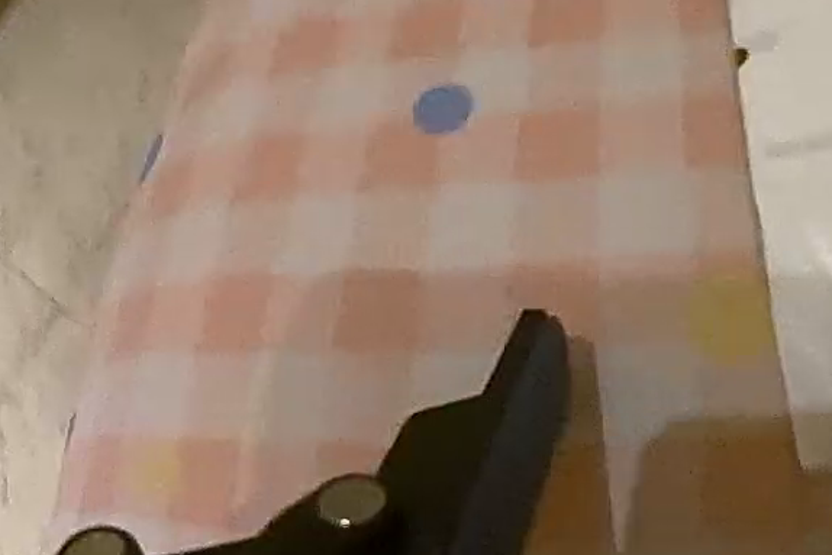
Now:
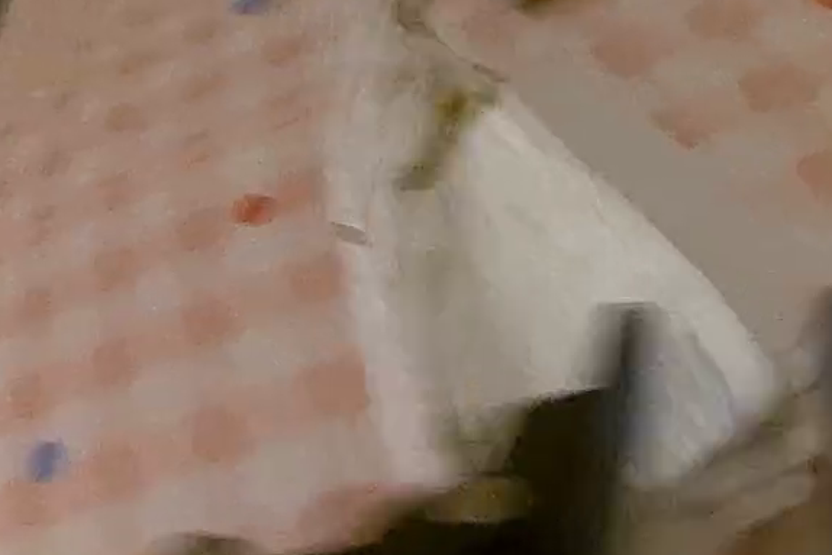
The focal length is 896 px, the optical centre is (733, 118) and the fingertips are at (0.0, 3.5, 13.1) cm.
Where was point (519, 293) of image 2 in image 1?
out of view
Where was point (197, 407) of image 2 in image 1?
[687, 93]
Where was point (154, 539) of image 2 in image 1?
[610, 240]
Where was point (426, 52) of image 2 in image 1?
out of view
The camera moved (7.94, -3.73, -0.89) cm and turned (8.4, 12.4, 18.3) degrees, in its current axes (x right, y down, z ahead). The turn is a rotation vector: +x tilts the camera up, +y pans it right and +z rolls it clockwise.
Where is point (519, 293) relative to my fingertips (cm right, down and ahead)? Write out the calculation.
Match in image 1: out of view, so can't triangulate
Depth ≈ 17.1 cm
Right of the camera ≈ -4.2 cm
Down from the camera ≈ 3.5 cm
From the fingertips = (right, down, depth) − fingertips = (-4.2, 3.5, 17.1) − (0.0, 3.5, 13.1) = (-4.2, 0.0, 4.0) cm
Would closing now pinch that exact spot? no
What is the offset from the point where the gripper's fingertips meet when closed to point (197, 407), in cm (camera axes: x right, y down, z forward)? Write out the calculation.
Match in image 1: (687, 93)
Lens distortion: too large to triangulate
Depth ≈ 16.1 cm
Right of the camera ≈ -11.6 cm
Down from the camera ≈ 6.3 cm
From the fingertips = (right, down, depth) − fingertips = (-11.6, 6.3, 16.1) − (0.0, 3.5, 13.1) = (-11.6, 2.8, 3.0) cm
Would closing now pinch that exact spot? no
